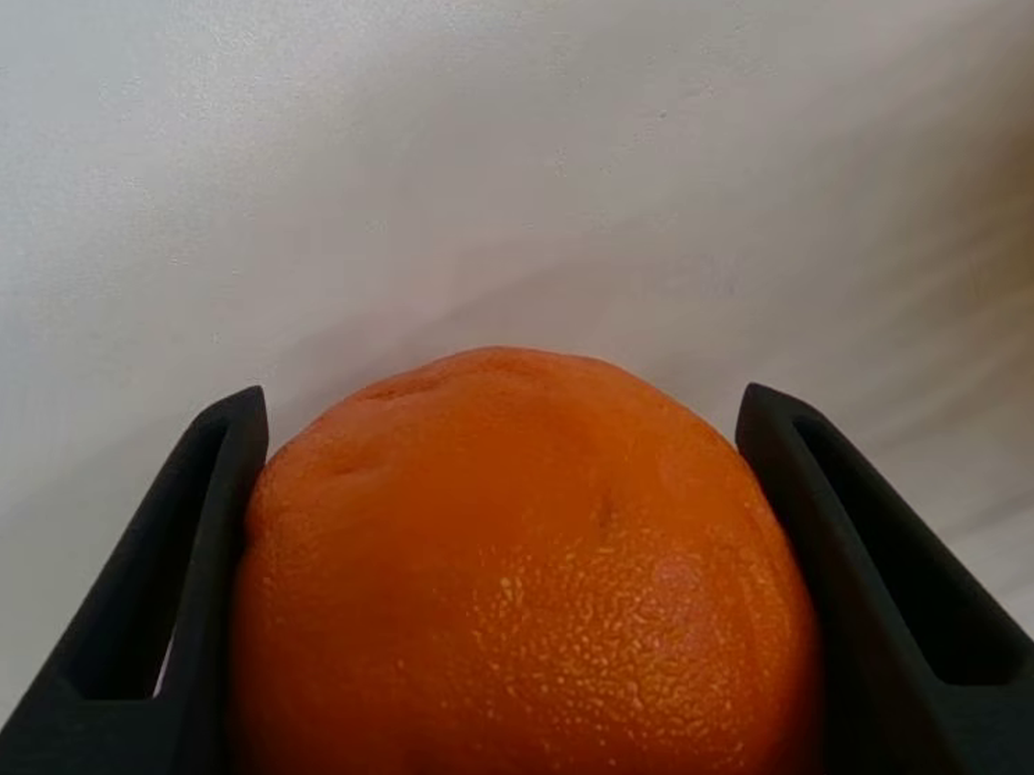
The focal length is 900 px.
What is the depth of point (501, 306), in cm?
15.6
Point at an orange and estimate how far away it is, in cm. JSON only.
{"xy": [525, 640], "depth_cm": 7.9}
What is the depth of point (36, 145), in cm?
14.4
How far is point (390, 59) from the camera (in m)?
0.141
